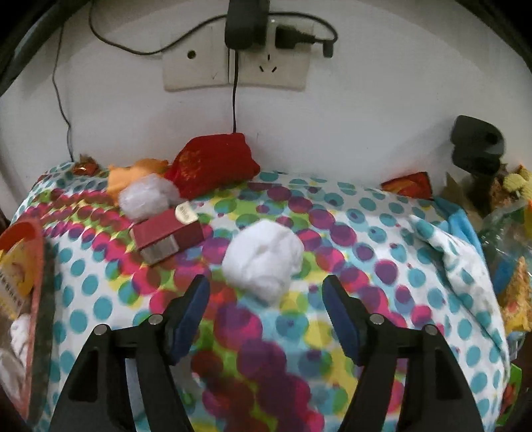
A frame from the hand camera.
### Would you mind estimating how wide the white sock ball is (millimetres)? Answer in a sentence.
The breadth of the white sock ball is about 51 mm.

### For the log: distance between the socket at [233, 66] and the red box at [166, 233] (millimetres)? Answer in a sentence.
The 3D distance between the socket and the red box comes to 182 mm.

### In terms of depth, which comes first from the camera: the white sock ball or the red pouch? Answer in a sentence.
Out of the white sock ball and the red pouch, closest to the camera is the white sock ball.

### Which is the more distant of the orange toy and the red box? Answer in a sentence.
Between the red box and the orange toy, the one that lies farther from the camera is the orange toy.

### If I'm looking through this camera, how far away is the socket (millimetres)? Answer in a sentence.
The estimated depth of the socket from the camera is 168 mm.

